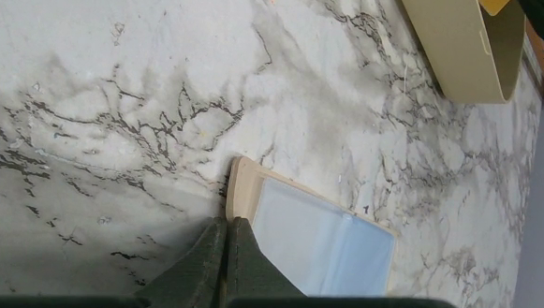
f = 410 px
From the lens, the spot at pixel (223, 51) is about 14.9 cm away.
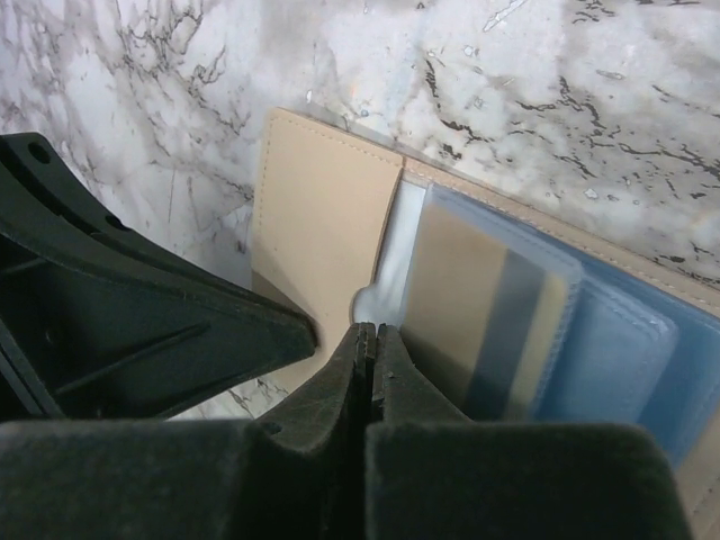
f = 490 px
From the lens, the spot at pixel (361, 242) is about 15.2 cm away.
